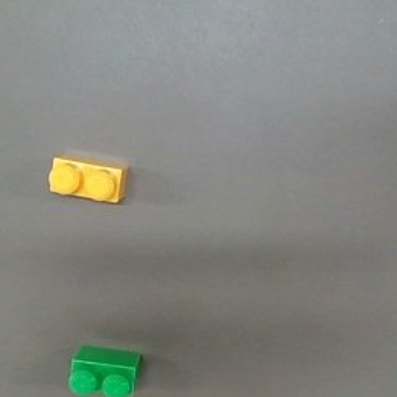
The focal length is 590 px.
<question>What would you say the width of the green two-stud brick at (107,372) is, in cm? Number only.</question>
<answer>4.5</answer>
<question>Before I go further, how long is the green two-stud brick at (107,372), in cm? Number only.</question>
<answer>6.6</answer>
<question>In this picture, how far from the camera is the yellow block at (88,180), in cm? Number only.</question>
<answer>53.2</answer>
